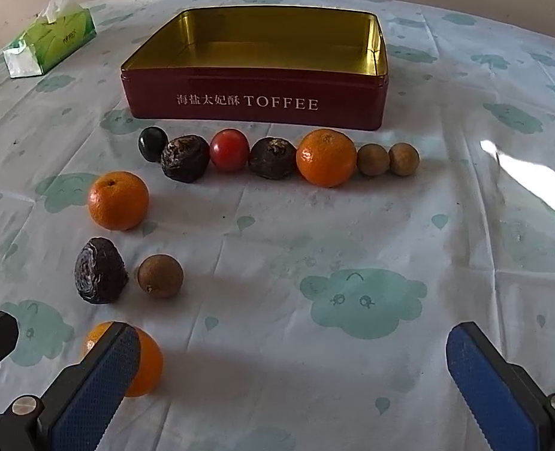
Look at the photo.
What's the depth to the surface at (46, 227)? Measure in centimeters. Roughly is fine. 24 cm
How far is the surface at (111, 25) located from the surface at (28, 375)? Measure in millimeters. 588 mm
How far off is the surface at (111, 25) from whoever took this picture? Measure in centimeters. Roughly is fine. 53 cm
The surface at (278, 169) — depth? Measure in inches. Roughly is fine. 10 in
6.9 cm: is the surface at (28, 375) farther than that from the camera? yes
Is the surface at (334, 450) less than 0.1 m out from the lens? no
